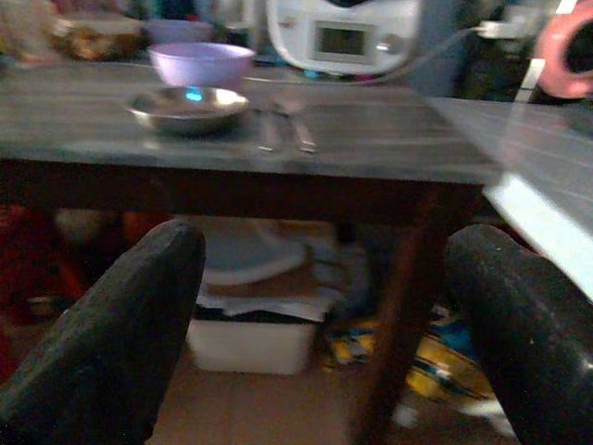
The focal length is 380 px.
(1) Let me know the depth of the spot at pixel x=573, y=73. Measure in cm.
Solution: 59.9
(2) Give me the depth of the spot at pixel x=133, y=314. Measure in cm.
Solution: 6.5
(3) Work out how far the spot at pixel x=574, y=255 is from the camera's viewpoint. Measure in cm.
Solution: 30.1
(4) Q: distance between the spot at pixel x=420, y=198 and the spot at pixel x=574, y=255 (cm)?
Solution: 14.1
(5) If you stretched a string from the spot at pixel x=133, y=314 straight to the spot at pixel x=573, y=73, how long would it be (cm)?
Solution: 75.4
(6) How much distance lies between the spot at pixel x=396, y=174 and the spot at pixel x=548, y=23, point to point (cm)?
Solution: 47.6
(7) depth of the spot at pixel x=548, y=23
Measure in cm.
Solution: 61.3
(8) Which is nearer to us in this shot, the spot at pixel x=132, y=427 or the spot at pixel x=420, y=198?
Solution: spot at pixel x=132, y=427
